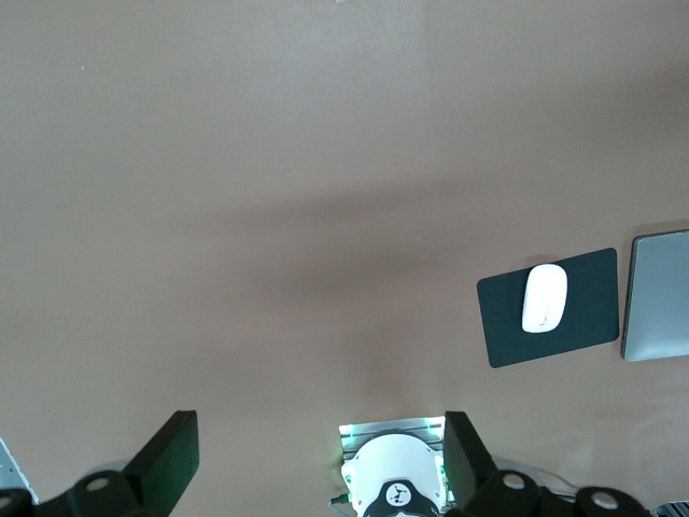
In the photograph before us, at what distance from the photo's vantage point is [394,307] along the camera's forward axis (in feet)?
2.052

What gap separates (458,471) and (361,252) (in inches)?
18.54

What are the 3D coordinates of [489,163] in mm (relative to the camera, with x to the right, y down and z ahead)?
(187, -132, 549)

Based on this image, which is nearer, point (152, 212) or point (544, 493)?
point (544, 493)

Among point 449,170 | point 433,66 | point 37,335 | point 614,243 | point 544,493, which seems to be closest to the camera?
point 544,493

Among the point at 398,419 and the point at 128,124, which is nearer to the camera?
the point at 128,124

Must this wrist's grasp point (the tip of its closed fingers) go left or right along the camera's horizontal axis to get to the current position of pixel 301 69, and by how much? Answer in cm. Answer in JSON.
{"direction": "left", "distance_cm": 4.6}

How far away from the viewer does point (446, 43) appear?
49.7 centimetres

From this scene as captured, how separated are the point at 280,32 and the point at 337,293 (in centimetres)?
34.7

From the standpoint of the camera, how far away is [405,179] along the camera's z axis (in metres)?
0.556

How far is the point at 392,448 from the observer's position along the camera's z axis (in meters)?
0.689

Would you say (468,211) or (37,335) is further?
(37,335)

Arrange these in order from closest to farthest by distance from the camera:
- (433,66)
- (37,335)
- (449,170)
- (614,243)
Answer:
(433,66)
(449,170)
(614,243)
(37,335)

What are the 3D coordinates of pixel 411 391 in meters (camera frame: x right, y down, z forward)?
(0.105, 0.210, 0.682)

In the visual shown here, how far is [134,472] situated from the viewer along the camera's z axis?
11.5 centimetres

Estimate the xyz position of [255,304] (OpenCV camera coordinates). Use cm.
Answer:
(-13.7, 6.1, 62.0)

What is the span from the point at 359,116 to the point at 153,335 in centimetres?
44.6

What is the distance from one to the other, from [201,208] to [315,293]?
199mm

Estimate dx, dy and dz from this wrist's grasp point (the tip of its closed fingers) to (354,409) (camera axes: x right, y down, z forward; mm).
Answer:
(22, 182, 531)

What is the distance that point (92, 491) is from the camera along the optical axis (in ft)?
0.331

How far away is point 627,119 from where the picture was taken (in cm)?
53.0

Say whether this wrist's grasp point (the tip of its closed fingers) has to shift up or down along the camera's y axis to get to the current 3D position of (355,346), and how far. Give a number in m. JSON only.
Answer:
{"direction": "down", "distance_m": 0.067}

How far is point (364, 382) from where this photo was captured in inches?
26.56

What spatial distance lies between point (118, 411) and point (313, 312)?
0.380m

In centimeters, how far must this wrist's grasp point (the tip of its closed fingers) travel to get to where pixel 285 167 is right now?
43.4

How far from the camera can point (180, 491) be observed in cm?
13.2

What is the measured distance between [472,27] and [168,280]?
1.713 feet
